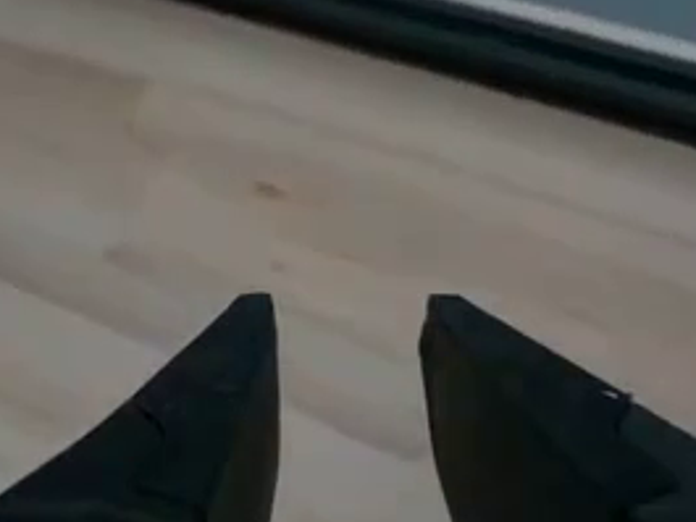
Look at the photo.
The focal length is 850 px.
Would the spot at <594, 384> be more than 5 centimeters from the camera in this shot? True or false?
True
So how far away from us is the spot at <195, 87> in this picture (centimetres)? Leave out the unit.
31.9
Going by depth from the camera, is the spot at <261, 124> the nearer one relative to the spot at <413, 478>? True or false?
False
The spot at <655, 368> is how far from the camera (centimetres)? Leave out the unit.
26.3
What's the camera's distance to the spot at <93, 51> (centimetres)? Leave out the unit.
33.2
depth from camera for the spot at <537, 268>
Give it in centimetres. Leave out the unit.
27.8
